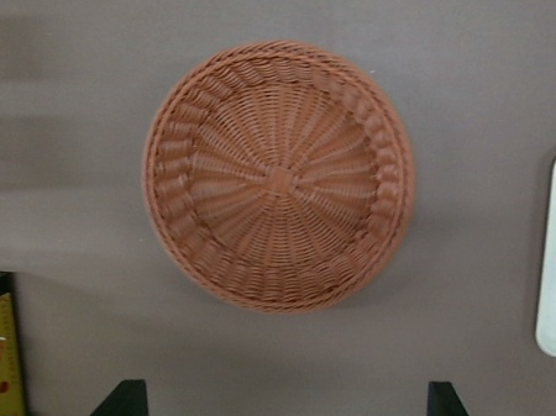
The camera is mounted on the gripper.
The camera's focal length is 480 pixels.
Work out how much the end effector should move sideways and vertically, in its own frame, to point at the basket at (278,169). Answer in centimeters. left 4.1 / up 6.1
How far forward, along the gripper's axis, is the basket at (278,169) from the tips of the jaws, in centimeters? 40.3
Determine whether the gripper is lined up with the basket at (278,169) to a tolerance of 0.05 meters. no
